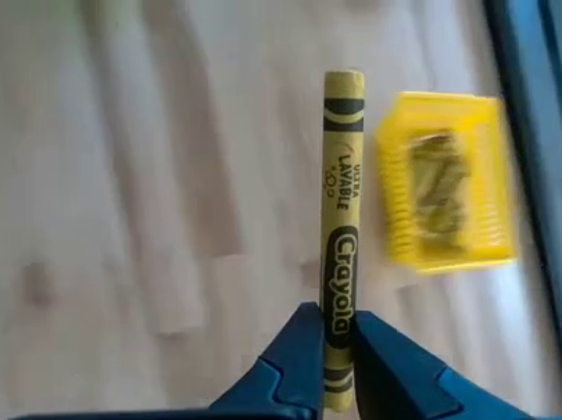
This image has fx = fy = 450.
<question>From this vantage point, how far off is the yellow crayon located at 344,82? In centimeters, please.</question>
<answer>8.7 cm.</answer>
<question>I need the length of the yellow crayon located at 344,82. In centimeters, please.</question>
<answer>7.4 cm.</answer>
